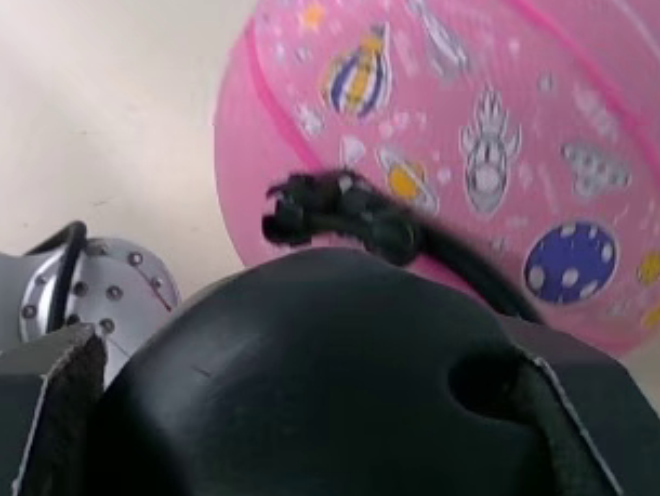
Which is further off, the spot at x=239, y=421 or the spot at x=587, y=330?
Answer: spot at x=587, y=330
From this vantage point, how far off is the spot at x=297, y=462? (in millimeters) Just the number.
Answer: 71
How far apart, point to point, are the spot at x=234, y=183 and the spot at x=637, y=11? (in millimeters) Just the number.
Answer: 127
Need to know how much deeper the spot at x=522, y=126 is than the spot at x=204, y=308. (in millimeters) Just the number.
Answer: 150
